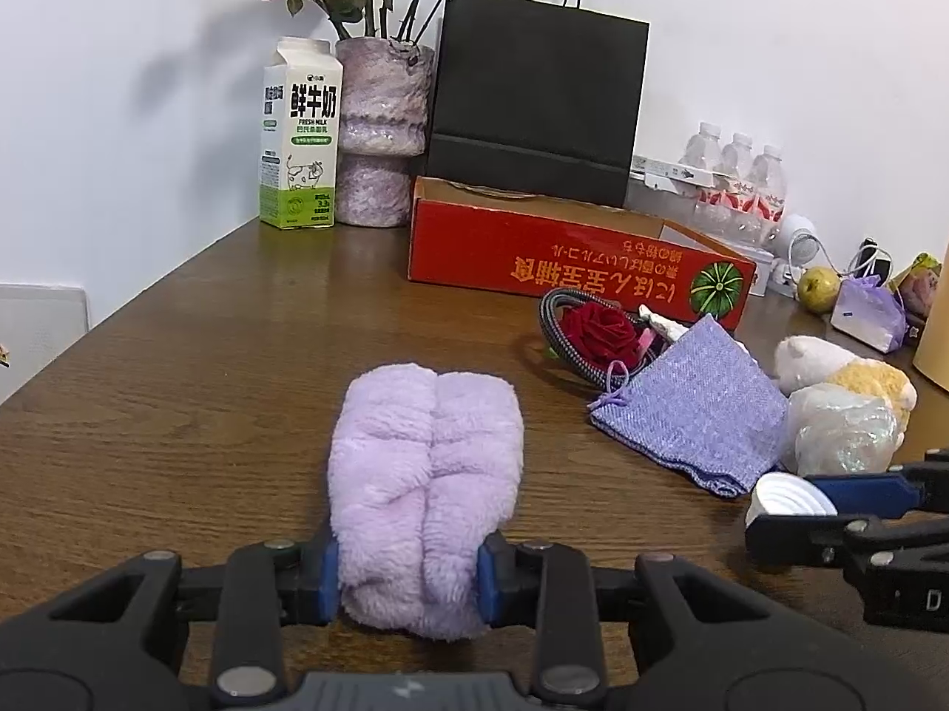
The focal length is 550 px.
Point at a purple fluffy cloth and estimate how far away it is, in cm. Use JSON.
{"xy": [427, 451], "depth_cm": 14.0}
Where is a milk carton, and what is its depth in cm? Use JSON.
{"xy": [303, 77], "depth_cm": 54.6}
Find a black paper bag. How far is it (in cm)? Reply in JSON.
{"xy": [538, 83], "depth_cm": 58.9}
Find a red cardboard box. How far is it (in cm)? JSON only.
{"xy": [480, 240], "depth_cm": 44.4}
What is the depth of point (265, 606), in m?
0.08
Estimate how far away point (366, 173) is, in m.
0.64
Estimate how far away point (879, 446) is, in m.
0.19
